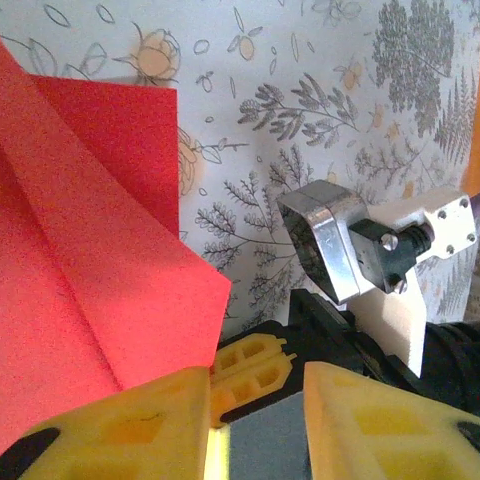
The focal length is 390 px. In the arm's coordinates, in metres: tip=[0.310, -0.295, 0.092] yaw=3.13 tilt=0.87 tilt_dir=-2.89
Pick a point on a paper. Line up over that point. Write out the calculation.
Paper: at (36, 251)
Going straight down, the gripper lands at: (117, 312)
Gap right in the image ≈ -0.020 m
Gap up in the image ≈ 0.024 m
Image right, in the arm's axes = (cos(yaw), sin(yaw)) = (cos(3.13), sin(3.13)) = (-1.000, 0.012)
Image up, in the arm's axes = (-sin(yaw), cos(yaw)) = (-0.012, -1.000)
Move = gap right × image right + gap up × image up = -0.020 × (-1.000, 0.012) + 0.024 × (-0.012, -1.000) = (0.020, -0.024) m
New position = tip + move = (0.310, -0.295) + (0.020, -0.024) = (0.330, -0.319) m
Length of the move = √(0.020² + (-0.024)²) = 0.031 m
Lined up to begin with (within 0.02 m)? 0.031 ≥ 0.02, so no
